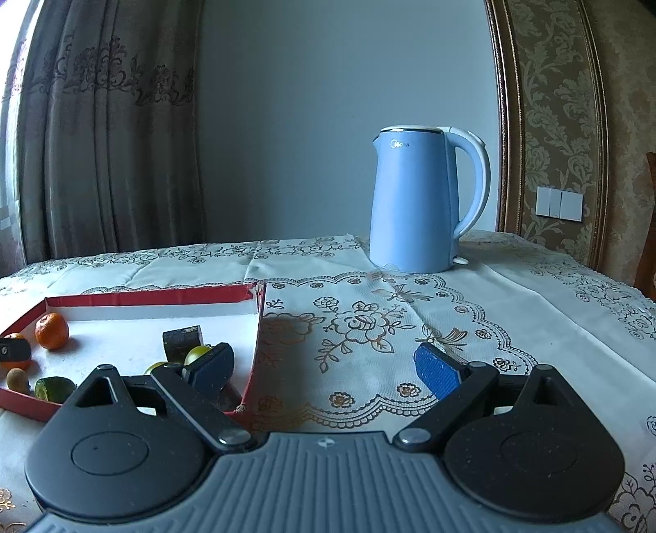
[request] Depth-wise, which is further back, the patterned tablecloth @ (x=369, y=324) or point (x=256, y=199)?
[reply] point (x=256, y=199)
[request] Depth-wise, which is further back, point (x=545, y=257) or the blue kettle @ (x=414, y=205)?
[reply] point (x=545, y=257)
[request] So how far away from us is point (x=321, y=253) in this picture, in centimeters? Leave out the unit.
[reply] 56
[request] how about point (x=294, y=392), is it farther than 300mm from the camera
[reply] no
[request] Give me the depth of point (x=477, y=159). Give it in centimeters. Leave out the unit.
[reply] 39
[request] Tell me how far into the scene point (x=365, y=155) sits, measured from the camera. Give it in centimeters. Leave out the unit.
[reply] 106
